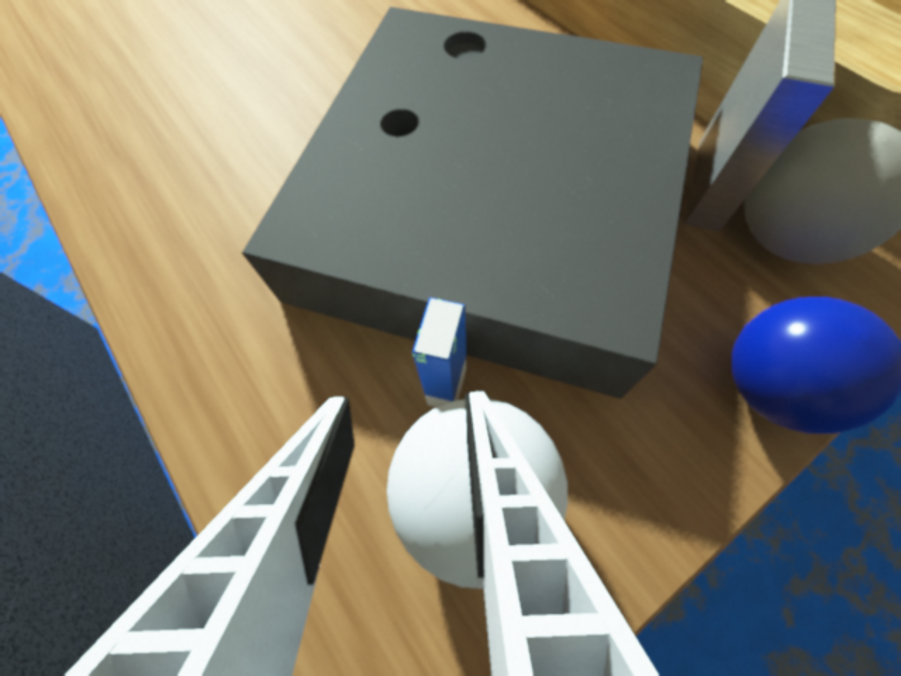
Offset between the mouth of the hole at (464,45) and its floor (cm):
0.7 centimetres
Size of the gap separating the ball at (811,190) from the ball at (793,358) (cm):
3.0 centimetres
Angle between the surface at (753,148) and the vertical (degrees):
0 deg
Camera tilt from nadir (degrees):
24 deg
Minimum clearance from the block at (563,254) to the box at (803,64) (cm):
1.7 centimetres
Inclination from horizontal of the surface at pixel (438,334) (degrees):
0 deg
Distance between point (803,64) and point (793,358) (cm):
11.5 centimetres
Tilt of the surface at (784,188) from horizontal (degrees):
66 deg
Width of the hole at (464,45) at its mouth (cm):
2.4 centimetres
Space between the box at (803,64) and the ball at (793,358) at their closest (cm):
6.2 centimetres
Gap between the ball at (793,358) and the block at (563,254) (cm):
3.8 centimetres
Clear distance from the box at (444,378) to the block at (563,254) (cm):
0.7 centimetres
